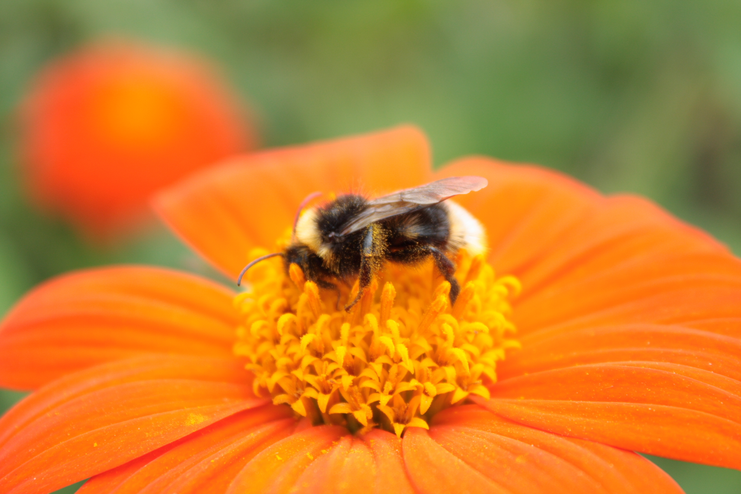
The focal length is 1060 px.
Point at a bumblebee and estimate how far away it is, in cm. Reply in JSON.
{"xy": [384, 234], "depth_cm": 7.5}
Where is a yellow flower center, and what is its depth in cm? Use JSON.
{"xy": [374, 342], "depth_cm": 7.4}
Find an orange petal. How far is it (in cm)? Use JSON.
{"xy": [281, 187], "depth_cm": 9.7}
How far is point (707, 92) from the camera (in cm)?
12.1
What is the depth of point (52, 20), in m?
0.14
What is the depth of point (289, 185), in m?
0.10
